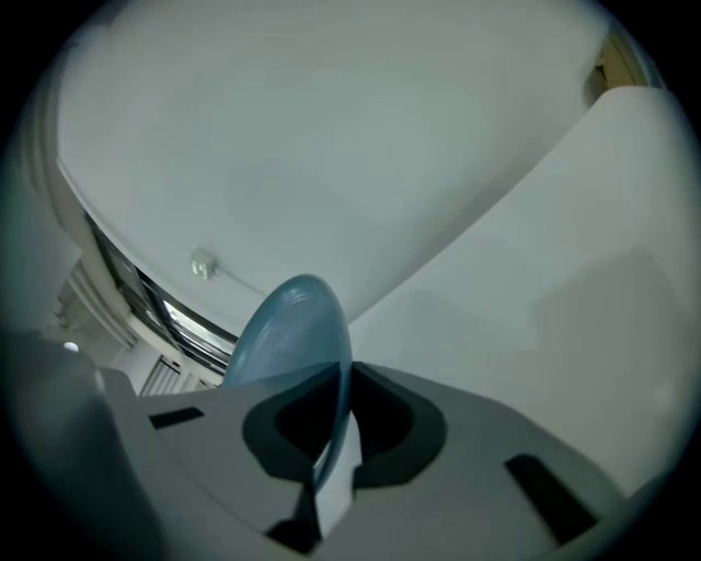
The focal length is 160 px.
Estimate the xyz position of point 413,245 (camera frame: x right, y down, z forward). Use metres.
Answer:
(0.128, -0.081, 0.352)

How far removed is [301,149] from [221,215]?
265 mm

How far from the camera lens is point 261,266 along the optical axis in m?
0.430

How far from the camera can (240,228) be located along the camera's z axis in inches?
14.02

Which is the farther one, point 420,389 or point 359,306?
point 359,306

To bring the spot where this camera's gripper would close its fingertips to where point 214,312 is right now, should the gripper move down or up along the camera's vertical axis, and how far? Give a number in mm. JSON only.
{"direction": "down", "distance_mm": 81}

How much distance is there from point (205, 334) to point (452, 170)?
2.387 m

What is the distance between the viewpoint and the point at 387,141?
23.3 centimetres

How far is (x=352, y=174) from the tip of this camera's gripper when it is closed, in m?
0.303

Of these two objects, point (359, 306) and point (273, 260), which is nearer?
point (273, 260)

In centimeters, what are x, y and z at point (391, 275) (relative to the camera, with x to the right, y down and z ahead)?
(8.9, -1.8, 40.6)

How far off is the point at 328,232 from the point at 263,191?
0.552 ft

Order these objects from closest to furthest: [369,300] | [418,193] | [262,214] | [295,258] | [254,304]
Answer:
[418,193] < [262,214] < [295,258] < [369,300] < [254,304]

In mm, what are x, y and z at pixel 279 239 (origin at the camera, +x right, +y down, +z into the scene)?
(-183, -104, 372)

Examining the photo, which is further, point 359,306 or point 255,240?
point 359,306

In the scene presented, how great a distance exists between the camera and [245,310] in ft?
1.859

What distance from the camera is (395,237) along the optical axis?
0.344 metres

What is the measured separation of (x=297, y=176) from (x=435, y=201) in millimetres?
273

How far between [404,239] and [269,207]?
0.304 m

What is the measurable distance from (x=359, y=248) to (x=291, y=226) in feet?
0.531

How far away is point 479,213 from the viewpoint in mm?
285

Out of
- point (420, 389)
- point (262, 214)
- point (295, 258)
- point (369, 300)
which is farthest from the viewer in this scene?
point (369, 300)

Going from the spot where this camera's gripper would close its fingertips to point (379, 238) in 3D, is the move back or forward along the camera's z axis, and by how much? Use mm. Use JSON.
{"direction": "forward", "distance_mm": 243}

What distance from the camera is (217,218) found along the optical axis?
0.339m

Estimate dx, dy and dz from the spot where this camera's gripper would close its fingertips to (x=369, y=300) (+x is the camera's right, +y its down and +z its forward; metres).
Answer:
(0.047, -0.001, 0.360)

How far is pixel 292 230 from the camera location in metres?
0.355

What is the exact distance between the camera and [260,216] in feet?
1.102
